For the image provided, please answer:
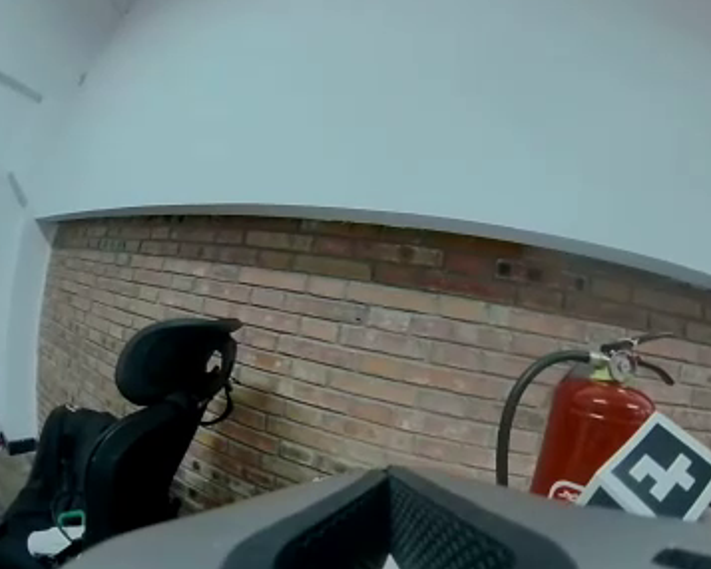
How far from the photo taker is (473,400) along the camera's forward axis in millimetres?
654

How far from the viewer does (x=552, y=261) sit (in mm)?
660

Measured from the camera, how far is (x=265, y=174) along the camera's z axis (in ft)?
2.527

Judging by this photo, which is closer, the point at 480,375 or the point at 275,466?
the point at 480,375

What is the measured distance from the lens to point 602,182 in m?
0.519

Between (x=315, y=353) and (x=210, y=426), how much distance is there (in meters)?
0.445

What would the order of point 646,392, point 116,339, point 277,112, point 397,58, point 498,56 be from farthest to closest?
point 116,339
point 277,112
point 397,58
point 498,56
point 646,392

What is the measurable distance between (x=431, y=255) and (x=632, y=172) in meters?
0.520

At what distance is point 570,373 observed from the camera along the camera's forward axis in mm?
317

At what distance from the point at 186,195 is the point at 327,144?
461mm

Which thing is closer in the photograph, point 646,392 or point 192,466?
point 646,392

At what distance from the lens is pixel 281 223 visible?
2.964 feet

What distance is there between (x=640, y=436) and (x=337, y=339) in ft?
2.287

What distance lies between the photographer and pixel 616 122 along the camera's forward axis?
1.711 feet

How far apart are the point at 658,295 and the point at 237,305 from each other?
1182 mm

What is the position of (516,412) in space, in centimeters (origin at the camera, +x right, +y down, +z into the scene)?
(38.5, 30.4, 61.6)

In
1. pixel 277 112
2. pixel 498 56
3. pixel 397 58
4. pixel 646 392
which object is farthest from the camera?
pixel 277 112

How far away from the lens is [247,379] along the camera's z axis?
841 millimetres

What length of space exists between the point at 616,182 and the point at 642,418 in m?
0.538

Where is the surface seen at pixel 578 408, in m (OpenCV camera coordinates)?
(0.244, 0.133, 0.260)

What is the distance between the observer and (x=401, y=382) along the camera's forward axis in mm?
713

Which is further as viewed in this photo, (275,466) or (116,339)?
(116,339)

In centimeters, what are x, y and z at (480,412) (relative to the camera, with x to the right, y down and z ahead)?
(30.0, 30.7, 64.2)
